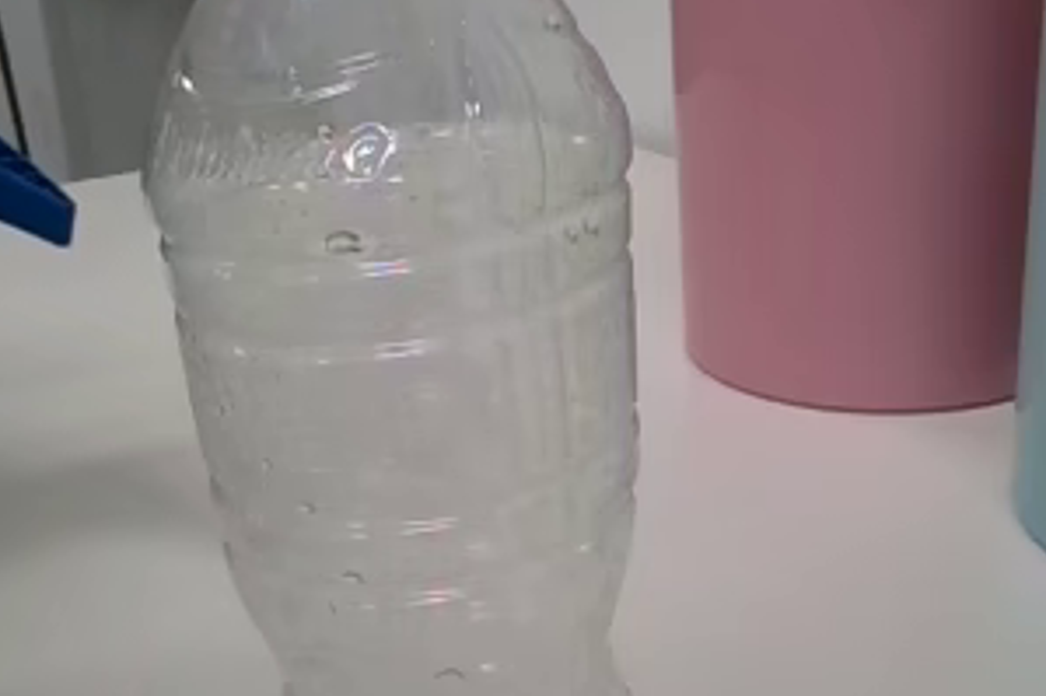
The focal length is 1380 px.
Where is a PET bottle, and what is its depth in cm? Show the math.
Position in the image: (421, 445)
Endpoints: (195, 415), (635, 391)
Apparent span = √((635 - 195)² + (415 - 391)²) = 441 px
Physical span ≈ 5.9 cm
Distance from the camera = focal length × physical span / apparent span = 1380 × 5.9 / 441 = 18.5 cm
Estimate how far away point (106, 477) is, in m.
0.47
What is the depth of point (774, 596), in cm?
37.1
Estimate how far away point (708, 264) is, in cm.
49.7
